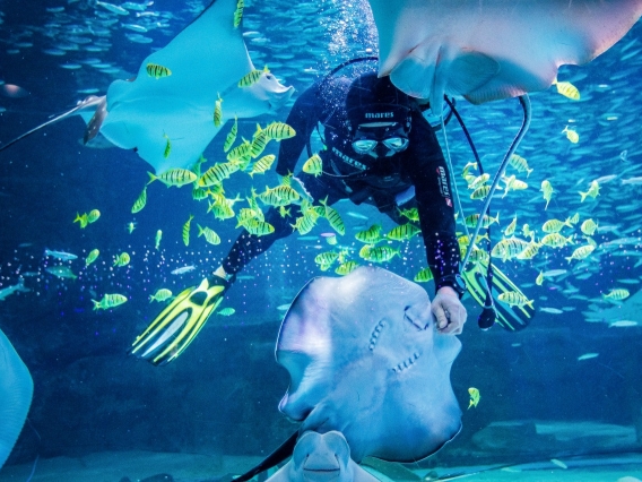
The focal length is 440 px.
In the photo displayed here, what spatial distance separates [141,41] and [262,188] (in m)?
6.76

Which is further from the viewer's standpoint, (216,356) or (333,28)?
(216,356)

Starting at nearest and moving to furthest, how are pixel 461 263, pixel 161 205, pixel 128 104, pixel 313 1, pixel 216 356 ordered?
pixel 461 263 < pixel 128 104 < pixel 313 1 < pixel 216 356 < pixel 161 205

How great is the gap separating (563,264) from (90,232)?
16624 millimetres

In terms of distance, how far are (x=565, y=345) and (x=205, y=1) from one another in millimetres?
11010

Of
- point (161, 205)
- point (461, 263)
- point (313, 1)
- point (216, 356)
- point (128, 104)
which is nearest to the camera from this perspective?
point (461, 263)

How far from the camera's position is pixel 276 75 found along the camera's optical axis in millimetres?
9418

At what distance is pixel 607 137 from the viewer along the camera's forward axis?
36.0 feet

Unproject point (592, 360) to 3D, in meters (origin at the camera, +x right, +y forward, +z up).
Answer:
(7.18, 11.55, -3.15)

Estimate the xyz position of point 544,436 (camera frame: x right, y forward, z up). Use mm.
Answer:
(4333, 8516, -3783)

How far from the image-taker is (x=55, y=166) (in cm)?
1125

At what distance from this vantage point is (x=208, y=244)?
17.8m

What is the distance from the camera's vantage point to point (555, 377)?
35.9ft

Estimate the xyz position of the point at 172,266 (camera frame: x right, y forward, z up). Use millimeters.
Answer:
(-5791, 17499, -992)

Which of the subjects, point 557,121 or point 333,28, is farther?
point 557,121

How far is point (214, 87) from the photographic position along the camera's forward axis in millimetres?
3873

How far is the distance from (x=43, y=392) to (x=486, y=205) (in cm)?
991

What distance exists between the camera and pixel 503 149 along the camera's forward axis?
11.6 metres

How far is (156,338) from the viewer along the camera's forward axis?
400cm

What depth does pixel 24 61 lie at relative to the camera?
8824mm

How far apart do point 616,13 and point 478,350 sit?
28.2 ft

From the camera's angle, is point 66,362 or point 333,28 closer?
point 333,28

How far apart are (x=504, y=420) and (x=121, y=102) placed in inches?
329
